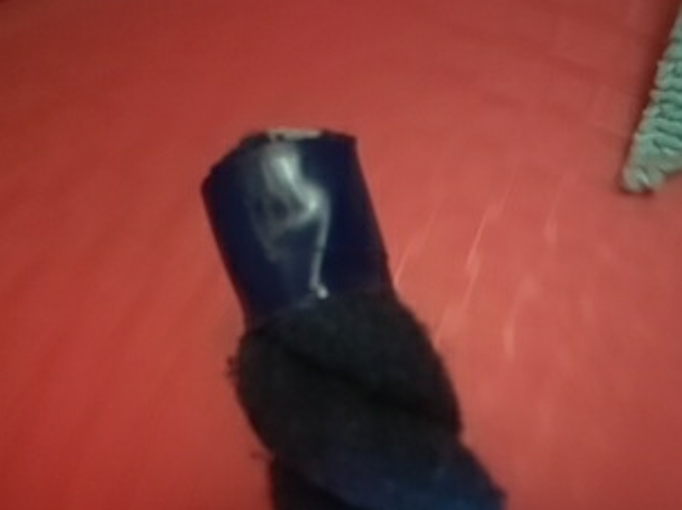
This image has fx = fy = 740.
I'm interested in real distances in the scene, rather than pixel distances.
spatial distance the point at 101,390 to the point at 159,115 = 1.7 inches
true distance the point at 607,101 to the point at 88,265 = 3.3 inches
Distance (the point at 506,124, the point at 624,329) = 1.4 inches
camera range to the point at 506,124 = 4.5 inches
